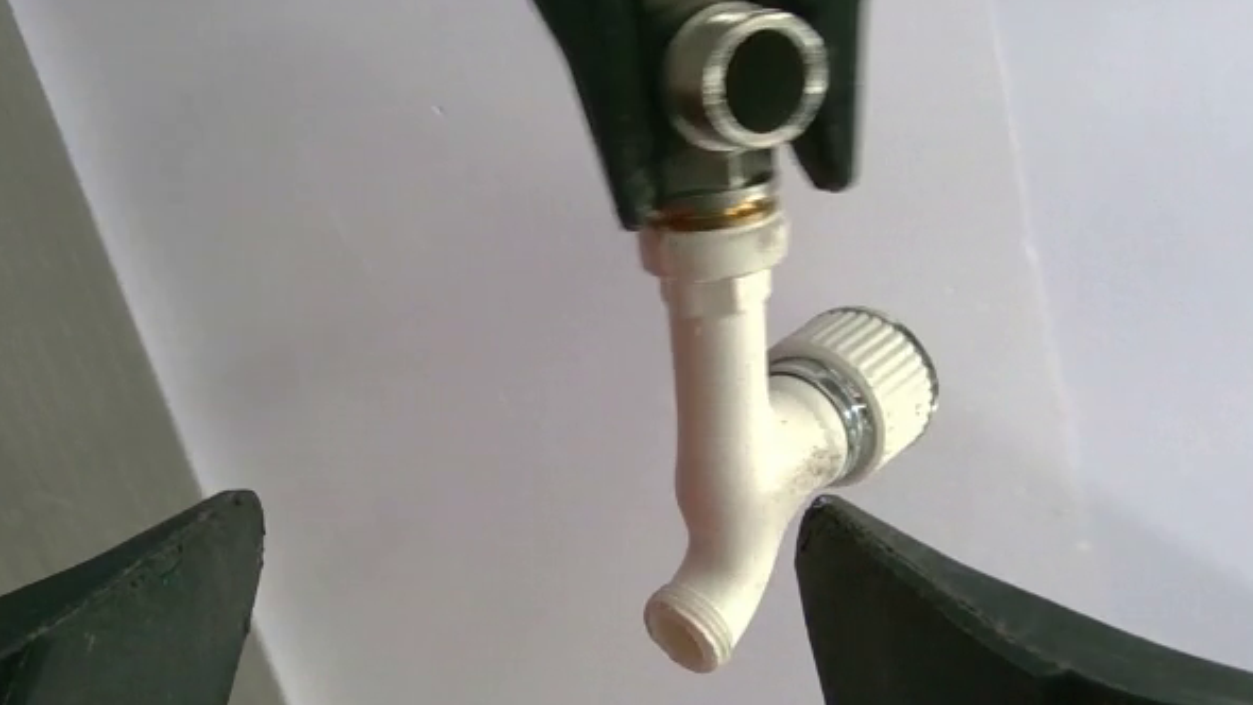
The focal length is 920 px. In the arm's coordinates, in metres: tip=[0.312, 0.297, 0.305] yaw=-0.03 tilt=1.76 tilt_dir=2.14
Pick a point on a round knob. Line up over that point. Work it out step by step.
Round knob: at (852, 353)
Where the gripper would land: left of the picture
Gap right in the picture ≈ 0.012 m
Gap up in the picture ≈ 0.062 m
Picture right, in the arm's axes = (cos(yaw), sin(yaw)) = (cos(-0.03), sin(-0.03)) = (1.000, -0.030)
Picture up, in the arm's axes = (-sin(yaw), cos(yaw)) = (0.030, 1.000)
Move = gap right × picture right + gap up × picture up = 0.012 × (1.000, -0.030) + 0.062 × (0.030, 1.000) = (0.014, 0.062) m
Goal = tip + move = (0.312, 0.297) + (0.014, 0.062) = (0.326, 0.359) m
Distance to move = √(0.014² + 0.062²) = 0.064 m
Lined up before moving (within 0.02 m)? 0.064 ≥ 0.02, so no
